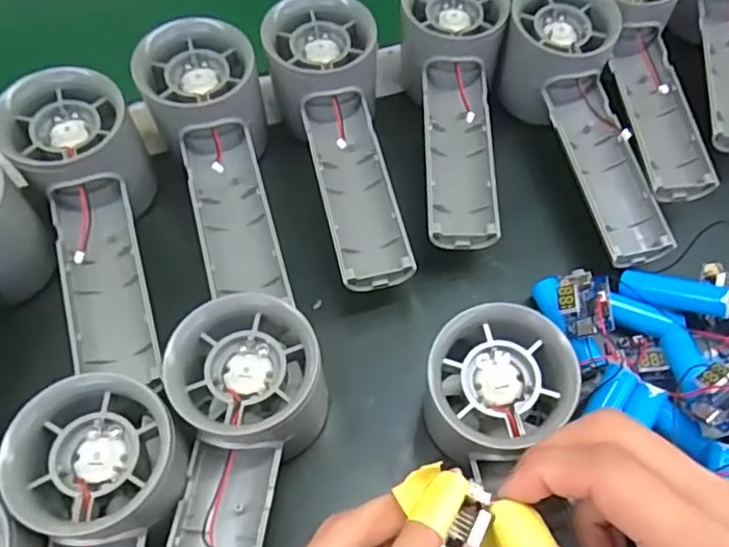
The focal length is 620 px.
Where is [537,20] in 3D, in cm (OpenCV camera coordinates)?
(9.2, -13.4, 33.5)

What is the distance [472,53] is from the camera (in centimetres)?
33.6

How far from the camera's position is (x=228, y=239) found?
30.7cm

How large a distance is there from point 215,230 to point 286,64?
3.54 inches

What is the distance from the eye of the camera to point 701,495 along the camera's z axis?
0.584 feet

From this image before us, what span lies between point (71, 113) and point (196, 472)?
184 mm

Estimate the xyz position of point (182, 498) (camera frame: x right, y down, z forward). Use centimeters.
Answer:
(-6.9, 8.7, 23.8)

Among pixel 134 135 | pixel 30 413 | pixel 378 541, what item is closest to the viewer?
pixel 378 541

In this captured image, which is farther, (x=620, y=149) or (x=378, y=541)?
(x=620, y=149)

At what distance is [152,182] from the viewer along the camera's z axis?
34.0 cm

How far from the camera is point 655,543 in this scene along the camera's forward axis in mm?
171

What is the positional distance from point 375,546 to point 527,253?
6.94 inches

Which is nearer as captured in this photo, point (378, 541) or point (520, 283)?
point (378, 541)

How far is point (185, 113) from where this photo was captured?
0.32 metres

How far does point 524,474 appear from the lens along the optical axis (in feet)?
0.65

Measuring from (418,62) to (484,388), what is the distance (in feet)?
0.63

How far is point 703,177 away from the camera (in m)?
0.30

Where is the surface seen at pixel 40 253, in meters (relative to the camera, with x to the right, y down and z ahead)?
(-0.153, -0.009, 0.310)

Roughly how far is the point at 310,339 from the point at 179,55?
17.3 cm

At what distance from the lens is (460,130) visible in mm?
335

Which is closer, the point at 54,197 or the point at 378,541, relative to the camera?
the point at 378,541

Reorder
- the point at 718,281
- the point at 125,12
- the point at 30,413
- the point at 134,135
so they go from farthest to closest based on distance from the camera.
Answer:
the point at 125,12 → the point at 134,135 → the point at 718,281 → the point at 30,413

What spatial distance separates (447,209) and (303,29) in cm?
12.3
